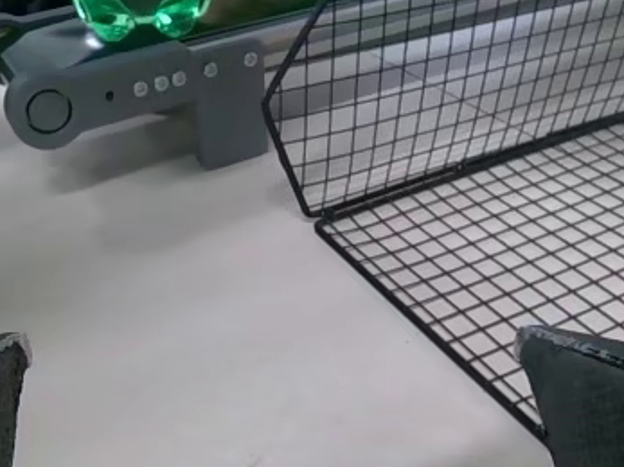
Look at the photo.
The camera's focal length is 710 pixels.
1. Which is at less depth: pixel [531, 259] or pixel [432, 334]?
Comparing how far pixel [531, 259] and pixel [432, 334] are from the camera, the nearer is pixel [432, 334].
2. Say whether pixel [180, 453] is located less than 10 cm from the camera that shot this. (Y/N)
N
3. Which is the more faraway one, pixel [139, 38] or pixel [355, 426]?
Of the two, pixel [139, 38] and pixel [355, 426], the farther is pixel [139, 38].
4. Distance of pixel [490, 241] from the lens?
The range from the camera to pixel [490, 241] is 33.5 cm.
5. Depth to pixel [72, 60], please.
Pixel [72, 60] appears at a camera distance of 34.1 cm.
